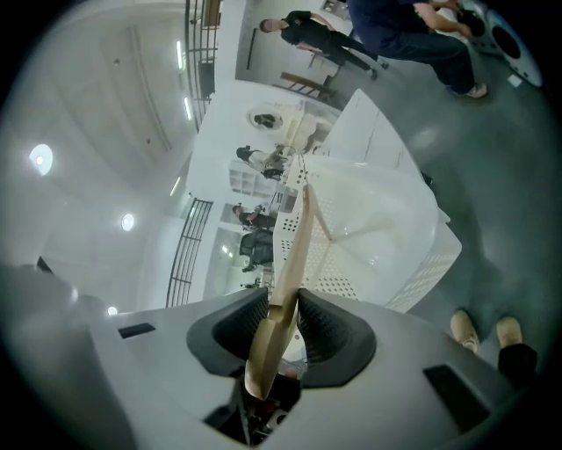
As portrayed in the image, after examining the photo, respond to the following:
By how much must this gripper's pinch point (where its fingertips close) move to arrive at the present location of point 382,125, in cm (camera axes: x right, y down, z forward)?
(29.3, -33.4, 16.2)

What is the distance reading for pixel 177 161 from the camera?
4612 millimetres

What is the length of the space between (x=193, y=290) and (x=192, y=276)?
1.558 feet

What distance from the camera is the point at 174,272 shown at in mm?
3707

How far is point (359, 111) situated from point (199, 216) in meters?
5.301

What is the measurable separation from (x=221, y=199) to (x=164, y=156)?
11.846 feet

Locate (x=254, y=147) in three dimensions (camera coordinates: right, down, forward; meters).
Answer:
(-0.540, -1.560, 2.435)

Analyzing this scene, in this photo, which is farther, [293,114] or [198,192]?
[198,192]

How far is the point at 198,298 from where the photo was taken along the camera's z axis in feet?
12.045

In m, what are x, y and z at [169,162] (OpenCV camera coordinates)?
(-4.833, -2.697, 4.426)

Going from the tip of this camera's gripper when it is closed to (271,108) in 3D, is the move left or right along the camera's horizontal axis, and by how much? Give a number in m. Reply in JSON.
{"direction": "left", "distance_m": 0.139}

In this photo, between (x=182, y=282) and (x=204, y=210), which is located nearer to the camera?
(x=182, y=282)

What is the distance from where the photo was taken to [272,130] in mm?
2067

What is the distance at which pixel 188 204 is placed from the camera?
4.493 metres

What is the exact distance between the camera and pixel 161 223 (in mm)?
4012

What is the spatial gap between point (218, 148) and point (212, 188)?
1648mm

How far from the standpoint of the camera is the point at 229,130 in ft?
6.904

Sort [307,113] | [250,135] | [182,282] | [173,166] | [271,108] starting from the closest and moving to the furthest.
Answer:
[307,113] → [271,108] → [250,135] → [182,282] → [173,166]

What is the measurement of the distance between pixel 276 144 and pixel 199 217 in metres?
3.850

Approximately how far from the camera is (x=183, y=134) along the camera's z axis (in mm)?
4725

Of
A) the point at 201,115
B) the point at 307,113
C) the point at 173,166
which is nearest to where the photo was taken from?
the point at 307,113

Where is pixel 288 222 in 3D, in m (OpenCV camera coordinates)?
(0.024, -0.006, 0.420)

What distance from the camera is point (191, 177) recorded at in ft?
11.262

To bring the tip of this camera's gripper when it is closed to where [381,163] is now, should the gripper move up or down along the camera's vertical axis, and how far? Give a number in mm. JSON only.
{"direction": "up", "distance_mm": 213}

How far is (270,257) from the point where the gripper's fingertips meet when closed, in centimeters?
160.9

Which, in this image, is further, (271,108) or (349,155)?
(271,108)

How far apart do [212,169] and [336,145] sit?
3.415 metres
